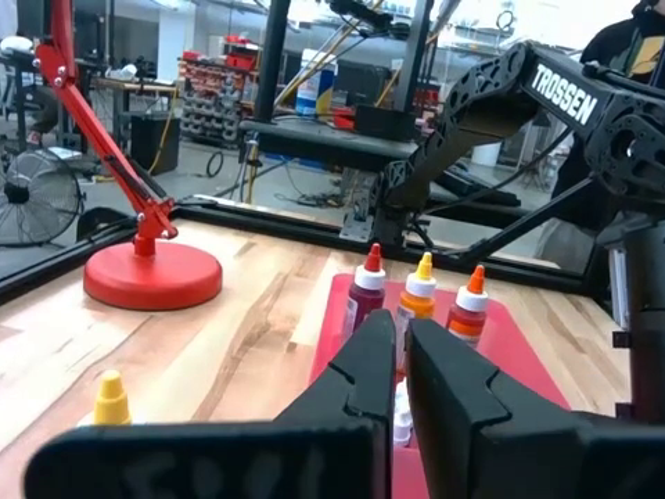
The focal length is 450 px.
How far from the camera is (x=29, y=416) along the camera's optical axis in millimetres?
342

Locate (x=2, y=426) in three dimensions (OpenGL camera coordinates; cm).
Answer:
(-23.3, -12.5, -33.0)

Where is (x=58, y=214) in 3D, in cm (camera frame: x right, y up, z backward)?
(-124.7, 16.1, -213.1)

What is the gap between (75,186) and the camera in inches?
85.56

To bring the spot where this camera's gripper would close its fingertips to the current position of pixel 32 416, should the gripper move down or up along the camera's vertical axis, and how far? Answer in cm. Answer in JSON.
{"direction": "down", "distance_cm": 10.3}

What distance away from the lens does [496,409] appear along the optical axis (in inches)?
2.33

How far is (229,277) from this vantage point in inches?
24.86

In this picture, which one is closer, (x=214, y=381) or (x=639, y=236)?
(x=639, y=236)

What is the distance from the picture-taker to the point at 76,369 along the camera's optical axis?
399 millimetres

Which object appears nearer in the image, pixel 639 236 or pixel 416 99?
pixel 639 236

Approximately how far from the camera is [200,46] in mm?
4443

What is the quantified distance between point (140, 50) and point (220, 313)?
4.584m

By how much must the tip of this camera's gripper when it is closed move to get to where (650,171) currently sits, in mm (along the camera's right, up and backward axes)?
(161, 64, -131)

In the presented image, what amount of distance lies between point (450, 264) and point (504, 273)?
0.104m

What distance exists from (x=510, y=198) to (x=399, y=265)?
554 millimetres

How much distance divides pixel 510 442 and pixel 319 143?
115.9cm

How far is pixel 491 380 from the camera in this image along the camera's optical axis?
0.224 ft

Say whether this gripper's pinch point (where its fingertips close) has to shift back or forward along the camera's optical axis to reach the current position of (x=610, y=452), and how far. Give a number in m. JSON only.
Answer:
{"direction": "back", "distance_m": 0.075}

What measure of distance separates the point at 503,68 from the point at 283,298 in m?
0.377

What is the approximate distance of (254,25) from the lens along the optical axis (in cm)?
438.4

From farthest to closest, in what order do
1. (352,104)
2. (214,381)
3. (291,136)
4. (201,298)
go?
(352,104) → (291,136) → (201,298) → (214,381)

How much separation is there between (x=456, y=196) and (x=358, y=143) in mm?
302

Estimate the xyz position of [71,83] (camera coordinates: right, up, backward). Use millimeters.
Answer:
(-308, 196, -552)

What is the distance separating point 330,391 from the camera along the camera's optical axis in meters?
0.065

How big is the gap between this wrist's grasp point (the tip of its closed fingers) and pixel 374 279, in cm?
32.5

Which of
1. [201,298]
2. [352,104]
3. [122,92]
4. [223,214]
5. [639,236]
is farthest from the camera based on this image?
[122,92]
